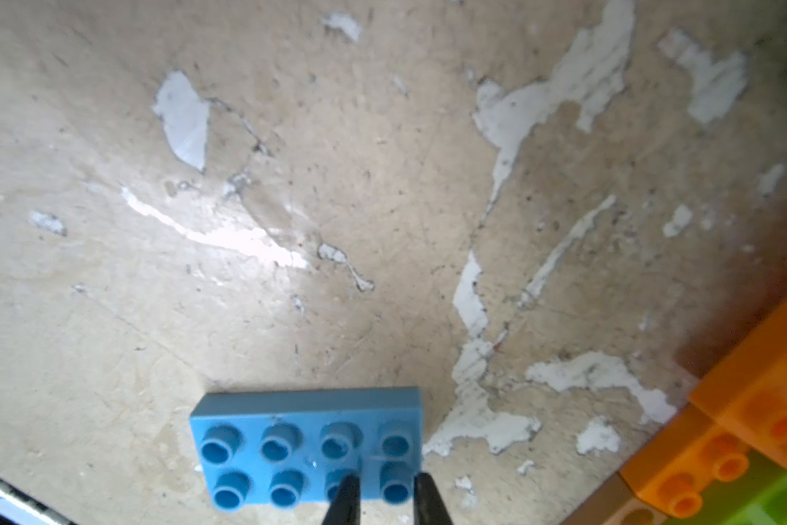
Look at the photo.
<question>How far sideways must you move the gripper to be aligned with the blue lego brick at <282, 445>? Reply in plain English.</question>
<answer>Best guess: 0.029 metres left.</answer>
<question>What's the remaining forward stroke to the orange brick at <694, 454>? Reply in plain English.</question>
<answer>That'd be 0.009 metres.</answer>
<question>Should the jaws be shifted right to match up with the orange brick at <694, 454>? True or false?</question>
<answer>true</answer>
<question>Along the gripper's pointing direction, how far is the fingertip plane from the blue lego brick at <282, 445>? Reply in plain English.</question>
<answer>The blue lego brick at <282, 445> is 0.007 metres ahead.</answer>
